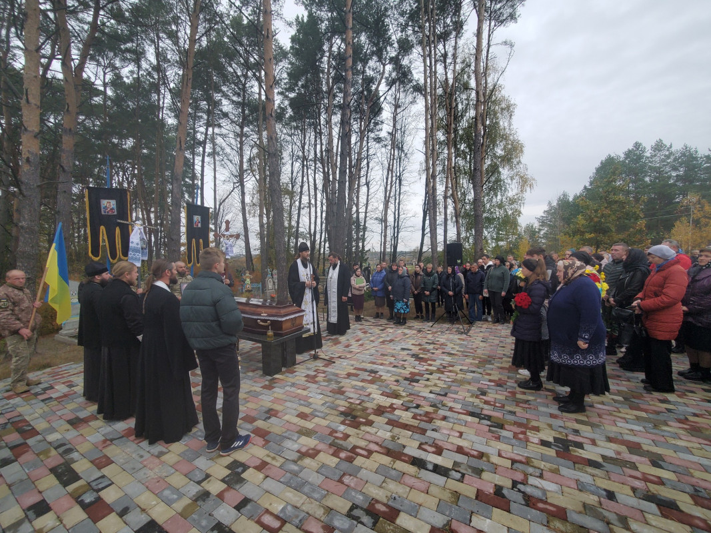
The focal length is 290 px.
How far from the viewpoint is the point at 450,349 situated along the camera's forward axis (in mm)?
5613

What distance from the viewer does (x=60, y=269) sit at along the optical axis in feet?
14.6

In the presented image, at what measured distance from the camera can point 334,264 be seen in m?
6.55

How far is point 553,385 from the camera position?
403cm

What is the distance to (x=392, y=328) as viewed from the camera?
7426mm

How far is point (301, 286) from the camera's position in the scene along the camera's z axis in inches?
216

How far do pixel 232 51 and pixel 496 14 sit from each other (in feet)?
36.2

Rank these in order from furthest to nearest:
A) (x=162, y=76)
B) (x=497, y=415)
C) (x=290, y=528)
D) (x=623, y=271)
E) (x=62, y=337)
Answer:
1. (x=162, y=76)
2. (x=62, y=337)
3. (x=623, y=271)
4. (x=497, y=415)
5. (x=290, y=528)

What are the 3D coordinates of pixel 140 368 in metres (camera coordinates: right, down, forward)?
(-2.10, 0.99, 2.80)

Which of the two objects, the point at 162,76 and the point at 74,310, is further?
the point at 162,76

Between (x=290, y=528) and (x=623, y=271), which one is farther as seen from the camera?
(x=623, y=271)

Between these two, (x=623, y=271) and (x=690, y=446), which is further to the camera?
(x=623, y=271)

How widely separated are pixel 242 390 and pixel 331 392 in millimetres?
1204

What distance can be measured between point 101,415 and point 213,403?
181 cm

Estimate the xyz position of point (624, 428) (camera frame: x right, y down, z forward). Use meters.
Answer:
(2.72, 1.63, 2.90)

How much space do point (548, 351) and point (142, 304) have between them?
19.0 feet

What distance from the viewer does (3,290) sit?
3762 mm

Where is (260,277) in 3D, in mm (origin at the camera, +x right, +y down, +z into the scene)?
(-6177, 713, 18625)

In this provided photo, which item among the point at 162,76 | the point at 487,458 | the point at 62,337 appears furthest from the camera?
the point at 162,76

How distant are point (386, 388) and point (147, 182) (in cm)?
2078

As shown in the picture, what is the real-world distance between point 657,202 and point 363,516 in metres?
43.6

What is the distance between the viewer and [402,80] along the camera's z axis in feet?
42.2

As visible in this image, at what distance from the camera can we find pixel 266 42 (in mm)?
5379
